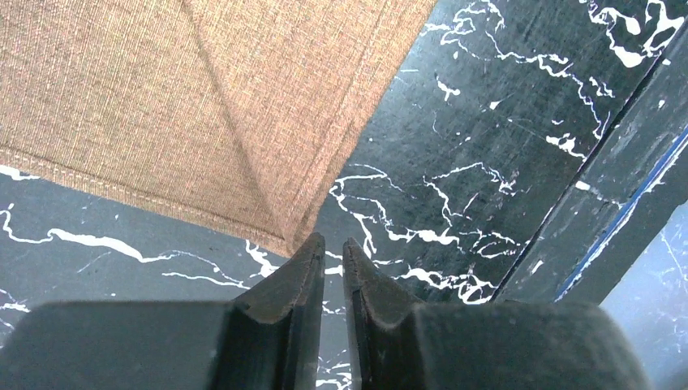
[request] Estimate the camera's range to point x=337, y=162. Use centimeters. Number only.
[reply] 20.5
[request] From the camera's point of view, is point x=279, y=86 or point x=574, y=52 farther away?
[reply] point x=574, y=52
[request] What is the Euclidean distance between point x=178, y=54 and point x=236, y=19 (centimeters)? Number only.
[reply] 3.2
